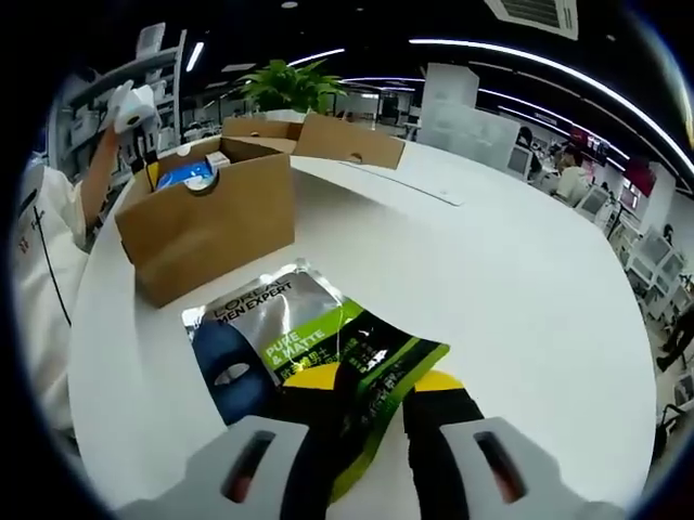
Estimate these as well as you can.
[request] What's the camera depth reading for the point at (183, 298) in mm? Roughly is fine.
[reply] 150 mm
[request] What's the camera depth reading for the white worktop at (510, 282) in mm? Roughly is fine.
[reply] 207 mm
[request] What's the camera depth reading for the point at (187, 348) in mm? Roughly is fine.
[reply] 116 mm
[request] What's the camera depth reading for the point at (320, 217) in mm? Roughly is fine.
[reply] 271 mm
